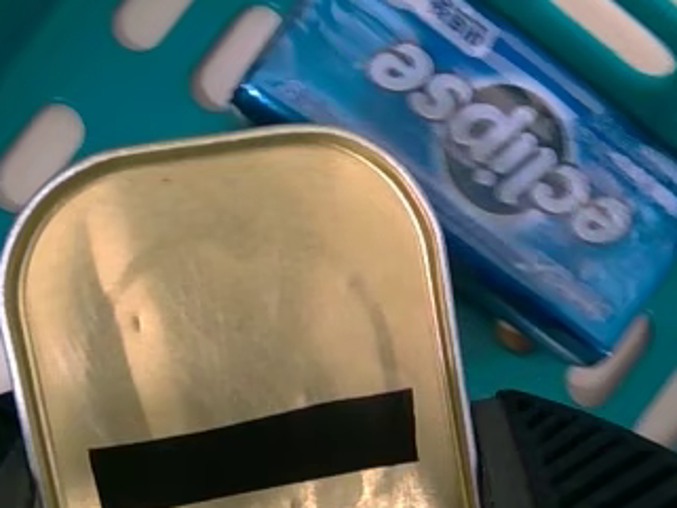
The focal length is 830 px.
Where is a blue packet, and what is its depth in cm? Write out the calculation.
Pixel: (568, 218)
Edge pixels: (298, 9), (652, 289)
Apparent span = sqrt((652 - 298)^2 + (289 - 9)^2) = 451 px
Physical span ≈ 7.5 cm
Distance from the camera = focal length * physical span / apparent span = 830 * 7.5 / 451 = 13.8 cm
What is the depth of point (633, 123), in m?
0.141
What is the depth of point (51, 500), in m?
0.102
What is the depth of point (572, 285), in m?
0.139
